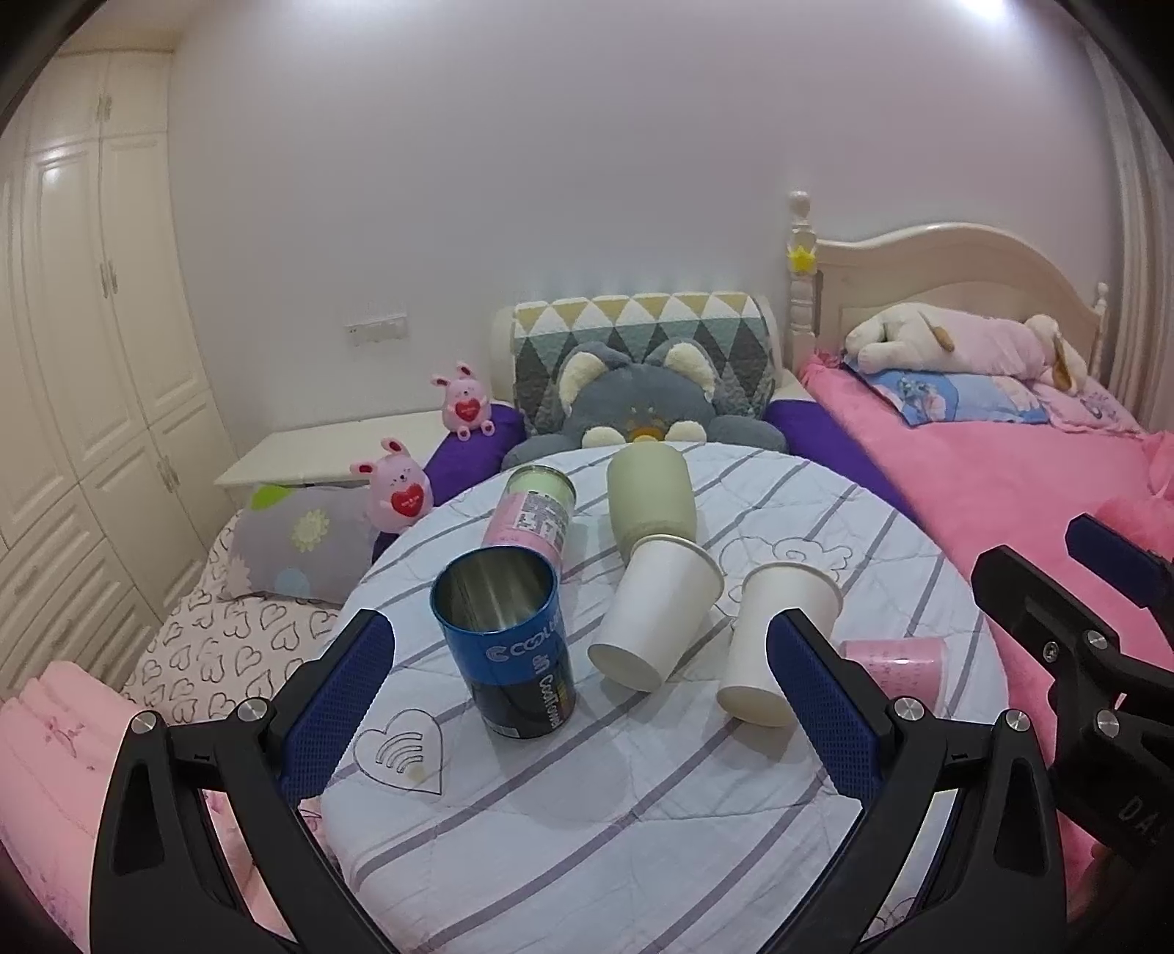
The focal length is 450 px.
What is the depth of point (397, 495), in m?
0.655
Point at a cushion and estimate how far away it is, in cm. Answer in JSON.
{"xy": [646, 345], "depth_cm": 105.9}
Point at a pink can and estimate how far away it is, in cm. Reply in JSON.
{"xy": [531, 519], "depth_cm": 34.3}
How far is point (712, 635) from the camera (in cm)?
29.9
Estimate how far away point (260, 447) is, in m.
1.424
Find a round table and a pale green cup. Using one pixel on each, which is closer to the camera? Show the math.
Round table: pixel (660, 807), depth ≈ 19.6 cm
Pale green cup: pixel (649, 497), depth ≈ 35.8 cm
Comparison: 19.6 < 35.8
Closer: round table
